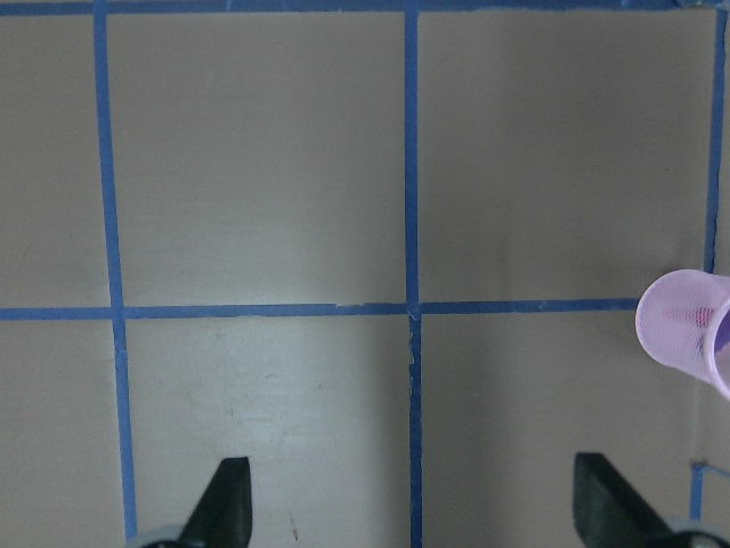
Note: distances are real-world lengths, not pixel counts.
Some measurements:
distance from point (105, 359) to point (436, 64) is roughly 14.0 inches
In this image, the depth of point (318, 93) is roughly 16.3 inches.
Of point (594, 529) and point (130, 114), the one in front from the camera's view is point (594, 529).
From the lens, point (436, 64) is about 16.3 inches away.
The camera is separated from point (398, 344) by 17.1 inches.
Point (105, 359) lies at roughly 17.0 inches from the camera.
